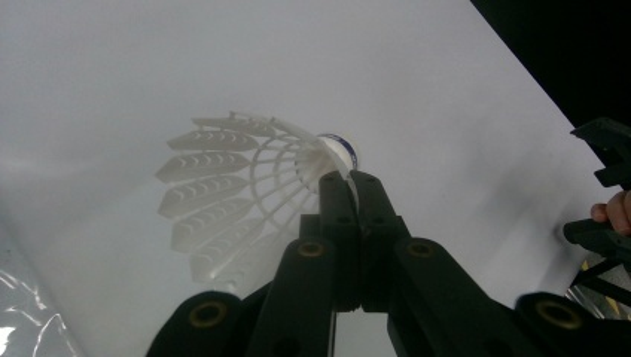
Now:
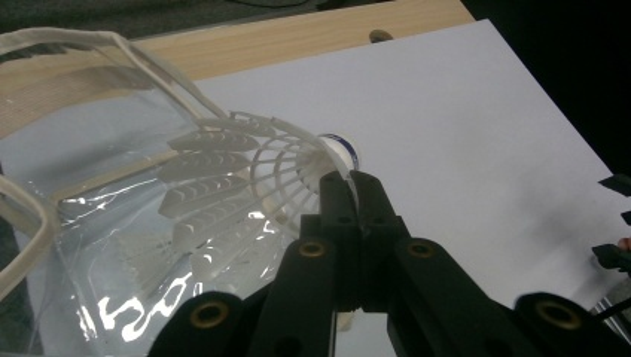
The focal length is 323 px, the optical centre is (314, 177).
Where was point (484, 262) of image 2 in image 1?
hidden
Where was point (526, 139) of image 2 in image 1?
[467, 80]
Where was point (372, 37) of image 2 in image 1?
out of view
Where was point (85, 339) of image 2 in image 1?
out of view
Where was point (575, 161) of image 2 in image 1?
[526, 104]
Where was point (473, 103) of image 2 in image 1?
[397, 35]
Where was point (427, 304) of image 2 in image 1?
on the gripper
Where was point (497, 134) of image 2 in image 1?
[431, 77]
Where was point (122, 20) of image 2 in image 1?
out of view
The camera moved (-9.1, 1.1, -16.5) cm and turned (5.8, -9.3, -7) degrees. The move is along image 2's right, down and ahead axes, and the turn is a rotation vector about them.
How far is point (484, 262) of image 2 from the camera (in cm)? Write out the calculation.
Match in image 1: hidden, so can't triangulate
Depth ≈ 42.6 cm
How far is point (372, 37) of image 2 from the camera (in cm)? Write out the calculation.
Match in image 1: out of view, so can't triangulate
Depth ≈ 56.7 cm
